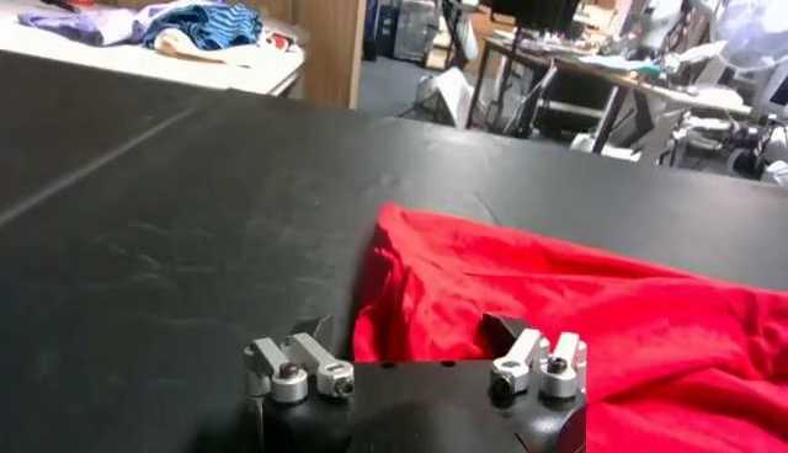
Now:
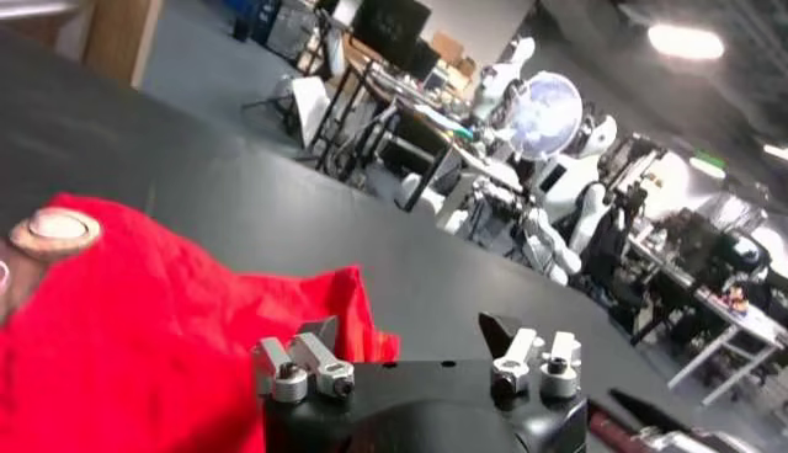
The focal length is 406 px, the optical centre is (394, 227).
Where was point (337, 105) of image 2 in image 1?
[483, 89]
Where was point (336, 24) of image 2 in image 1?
[464, 7]
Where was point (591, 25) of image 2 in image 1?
out of view
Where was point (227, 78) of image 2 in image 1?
[374, 97]
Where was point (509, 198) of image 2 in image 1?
[731, 126]
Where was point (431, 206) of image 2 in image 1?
[613, 162]
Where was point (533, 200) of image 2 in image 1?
[775, 118]
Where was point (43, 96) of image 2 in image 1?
[361, 141]
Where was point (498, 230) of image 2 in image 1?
[699, 170]
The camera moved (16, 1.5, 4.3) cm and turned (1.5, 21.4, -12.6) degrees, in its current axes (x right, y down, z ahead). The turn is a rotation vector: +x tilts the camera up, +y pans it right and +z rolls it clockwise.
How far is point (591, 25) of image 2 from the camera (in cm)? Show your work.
Same point in image 1: out of view, so can't triangulate
Estimated depth ≈ 595.3 cm
